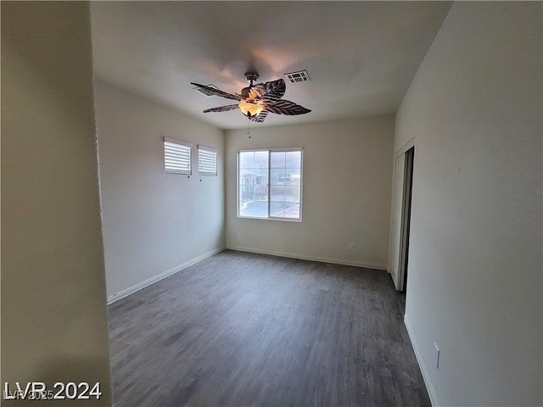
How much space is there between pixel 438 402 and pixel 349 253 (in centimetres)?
298

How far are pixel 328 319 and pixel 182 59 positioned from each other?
3.15 metres

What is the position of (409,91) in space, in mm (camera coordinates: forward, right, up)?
(2898, 1680, 1370)

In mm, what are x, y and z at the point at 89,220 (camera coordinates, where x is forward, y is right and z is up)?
(634, -485, -44)

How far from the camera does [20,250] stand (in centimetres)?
49

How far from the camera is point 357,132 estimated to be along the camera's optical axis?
4281mm

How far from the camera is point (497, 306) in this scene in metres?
1.01

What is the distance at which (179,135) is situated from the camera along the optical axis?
4.06 metres

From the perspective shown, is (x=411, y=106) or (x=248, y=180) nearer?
(x=411, y=106)

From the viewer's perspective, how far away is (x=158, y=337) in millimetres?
2383

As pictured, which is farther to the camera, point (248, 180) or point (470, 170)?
point (248, 180)

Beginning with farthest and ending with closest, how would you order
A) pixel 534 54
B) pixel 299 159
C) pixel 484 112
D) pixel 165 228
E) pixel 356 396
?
1. pixel 299 159
2. pixel 165 228
3. pixel 356 396
4. pixel 484 112
5. pixel 534 54

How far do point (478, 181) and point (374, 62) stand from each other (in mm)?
1688

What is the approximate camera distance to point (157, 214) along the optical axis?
12.2 feet

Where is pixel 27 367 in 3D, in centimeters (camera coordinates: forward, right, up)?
(50, -51, -35)

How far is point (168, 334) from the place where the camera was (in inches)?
95.4

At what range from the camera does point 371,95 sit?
318 cm

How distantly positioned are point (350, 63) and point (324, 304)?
278cm

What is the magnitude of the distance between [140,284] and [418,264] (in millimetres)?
3563

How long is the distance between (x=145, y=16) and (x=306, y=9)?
1.16m

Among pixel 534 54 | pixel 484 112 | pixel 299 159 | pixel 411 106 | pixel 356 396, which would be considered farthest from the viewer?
pixel 299 159

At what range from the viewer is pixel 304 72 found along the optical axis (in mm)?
2520

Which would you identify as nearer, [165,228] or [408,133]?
[408,133]
